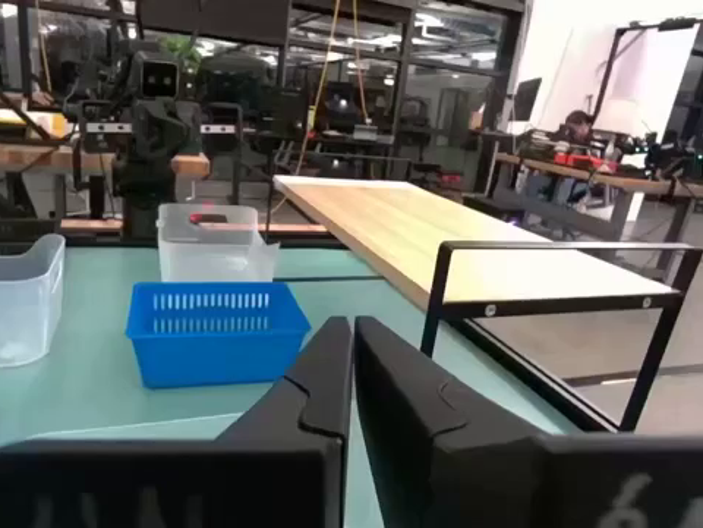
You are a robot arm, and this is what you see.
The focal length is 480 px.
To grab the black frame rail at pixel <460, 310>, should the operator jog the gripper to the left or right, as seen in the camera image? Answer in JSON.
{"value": "right"}
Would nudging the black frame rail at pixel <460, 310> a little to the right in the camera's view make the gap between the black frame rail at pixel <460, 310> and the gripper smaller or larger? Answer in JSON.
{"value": "larger"}
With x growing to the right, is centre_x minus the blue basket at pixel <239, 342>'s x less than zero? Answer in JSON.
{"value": "no"}
